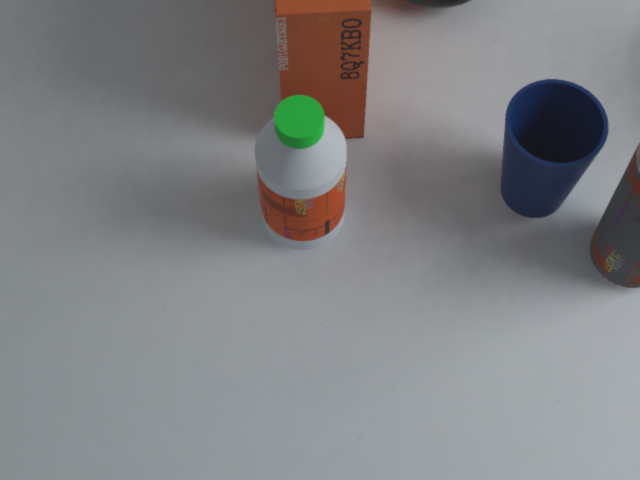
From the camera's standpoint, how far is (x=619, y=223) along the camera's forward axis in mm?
682

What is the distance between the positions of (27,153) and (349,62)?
25.0cm

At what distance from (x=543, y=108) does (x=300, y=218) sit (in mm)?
178

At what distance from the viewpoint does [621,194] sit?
667 millimetres

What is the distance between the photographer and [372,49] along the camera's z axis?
82.7 centimetres

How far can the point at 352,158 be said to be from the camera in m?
0.79

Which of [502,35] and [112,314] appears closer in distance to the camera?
[112,314]

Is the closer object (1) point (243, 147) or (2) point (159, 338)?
(2) point (159, 338)

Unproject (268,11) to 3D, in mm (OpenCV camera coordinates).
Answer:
(-40, -176, 843)

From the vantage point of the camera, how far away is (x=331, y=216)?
72.5cm

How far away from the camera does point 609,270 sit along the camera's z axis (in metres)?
0.73

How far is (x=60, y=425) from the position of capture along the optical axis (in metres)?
0.70

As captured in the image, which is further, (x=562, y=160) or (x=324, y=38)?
(x=562, y=160)

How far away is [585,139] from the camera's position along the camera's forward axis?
72.4 cm

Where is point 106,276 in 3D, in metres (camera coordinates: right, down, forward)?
(-0.146, 0.025, 0.747)

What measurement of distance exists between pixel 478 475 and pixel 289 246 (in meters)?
0.20

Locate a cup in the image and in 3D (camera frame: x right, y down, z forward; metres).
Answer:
(550, 136), at (0.158, -0.071, 0.752)

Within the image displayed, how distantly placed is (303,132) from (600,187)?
9.67 inches
